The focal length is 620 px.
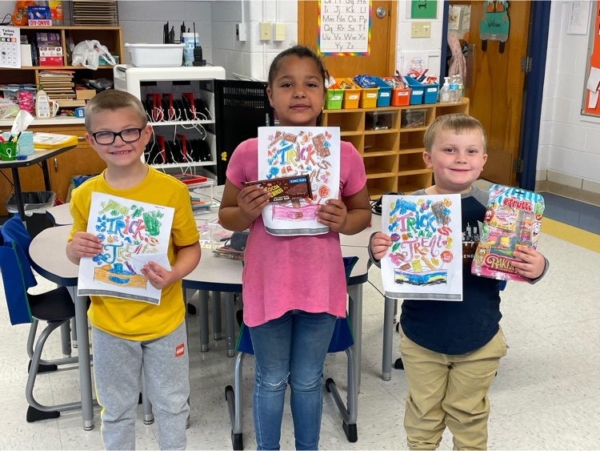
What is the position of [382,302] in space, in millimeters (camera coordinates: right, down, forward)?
(448, 419, 3365)

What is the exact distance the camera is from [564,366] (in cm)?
267

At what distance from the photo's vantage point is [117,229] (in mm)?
1599

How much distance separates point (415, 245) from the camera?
1.58m

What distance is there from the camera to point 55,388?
2.48 meters

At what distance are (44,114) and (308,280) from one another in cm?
376

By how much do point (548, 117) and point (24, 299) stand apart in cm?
491

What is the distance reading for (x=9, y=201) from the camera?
177 inches

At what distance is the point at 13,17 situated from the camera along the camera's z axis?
464cm

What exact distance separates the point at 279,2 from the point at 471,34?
2.57 meters

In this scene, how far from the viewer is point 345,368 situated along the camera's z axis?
8.68ft

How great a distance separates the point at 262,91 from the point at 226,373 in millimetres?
1297

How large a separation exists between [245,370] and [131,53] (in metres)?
2.53

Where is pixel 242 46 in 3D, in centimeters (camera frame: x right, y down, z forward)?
(-44, -137, 472)

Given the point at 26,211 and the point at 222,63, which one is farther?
the point at 222,63

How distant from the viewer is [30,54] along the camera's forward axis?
463cm

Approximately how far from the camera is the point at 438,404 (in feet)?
5.53

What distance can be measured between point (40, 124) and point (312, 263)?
3635 millimetres

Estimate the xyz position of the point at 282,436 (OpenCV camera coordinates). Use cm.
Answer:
(-6, 74, 217)

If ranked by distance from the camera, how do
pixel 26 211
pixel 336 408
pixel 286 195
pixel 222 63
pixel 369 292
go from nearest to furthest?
pixel 286 195
pixel 336 408
pixel 369 292
pixel 26 211
pixel 222 63

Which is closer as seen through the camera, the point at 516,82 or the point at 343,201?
the point at 343,201

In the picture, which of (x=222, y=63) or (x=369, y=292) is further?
(x=222, y=63)

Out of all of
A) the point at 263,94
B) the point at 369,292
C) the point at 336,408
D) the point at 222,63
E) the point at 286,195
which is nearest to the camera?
the point at 286,195
